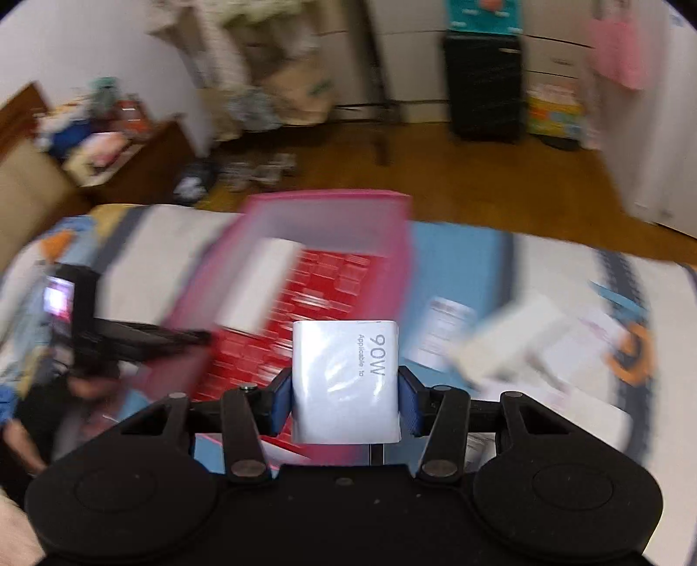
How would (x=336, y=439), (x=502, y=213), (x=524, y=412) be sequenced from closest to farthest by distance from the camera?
(x=524, y=412) < (x=336, y=439) < (x=502, y=213)

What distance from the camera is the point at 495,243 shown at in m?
0.417

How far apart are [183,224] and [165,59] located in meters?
1.287

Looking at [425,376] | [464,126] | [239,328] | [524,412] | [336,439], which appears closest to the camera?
[524,412]

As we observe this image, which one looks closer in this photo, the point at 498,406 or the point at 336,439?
the point at 498,406

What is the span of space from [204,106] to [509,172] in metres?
1.582

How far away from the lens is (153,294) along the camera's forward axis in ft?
1.776

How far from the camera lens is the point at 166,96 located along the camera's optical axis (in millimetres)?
1228

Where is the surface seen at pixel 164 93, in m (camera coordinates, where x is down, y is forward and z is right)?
(-1.058, 1.210, -0.900)

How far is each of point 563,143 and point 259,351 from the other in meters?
1.633

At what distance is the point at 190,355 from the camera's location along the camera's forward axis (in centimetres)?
33.8

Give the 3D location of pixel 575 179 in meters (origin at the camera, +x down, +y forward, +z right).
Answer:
(-0.525, 1.044, 0.987)

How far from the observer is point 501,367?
28.8 centimetres

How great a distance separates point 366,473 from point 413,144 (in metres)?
1.575

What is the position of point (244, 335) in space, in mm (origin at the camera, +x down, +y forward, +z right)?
(40, 385, -119)

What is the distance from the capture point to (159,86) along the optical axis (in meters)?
1.165

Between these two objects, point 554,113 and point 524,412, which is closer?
point 524,412

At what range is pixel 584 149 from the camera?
1138 millimetres

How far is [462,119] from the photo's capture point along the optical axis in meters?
1.220

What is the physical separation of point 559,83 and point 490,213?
0.889 meters

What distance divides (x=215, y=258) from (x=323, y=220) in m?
0.146

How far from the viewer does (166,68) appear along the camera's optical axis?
3.778ft

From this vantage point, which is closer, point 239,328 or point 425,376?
point 425,376
